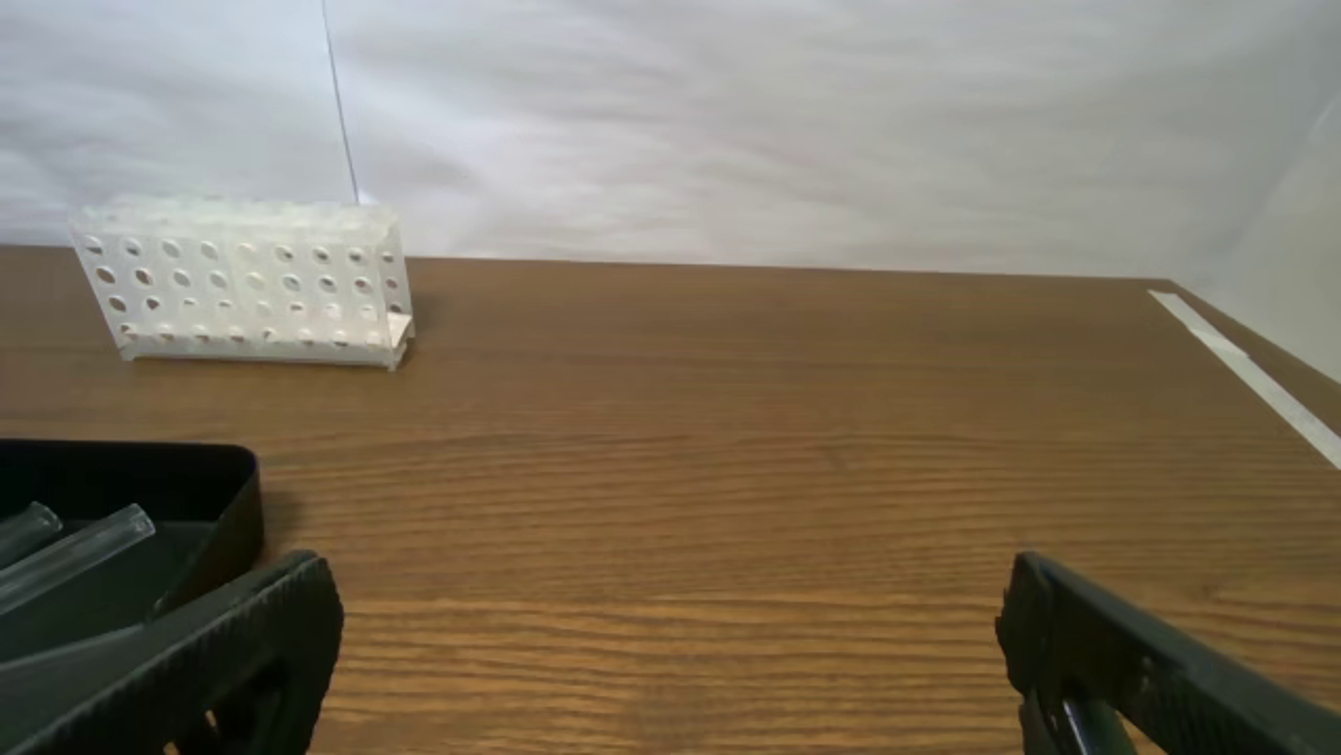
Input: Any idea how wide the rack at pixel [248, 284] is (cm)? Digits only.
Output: 10.1
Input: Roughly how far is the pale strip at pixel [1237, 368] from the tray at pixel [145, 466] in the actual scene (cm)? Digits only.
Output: 72.0
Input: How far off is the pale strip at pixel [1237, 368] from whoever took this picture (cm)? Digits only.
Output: 53.0
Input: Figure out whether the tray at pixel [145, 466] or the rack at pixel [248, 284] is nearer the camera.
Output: tray
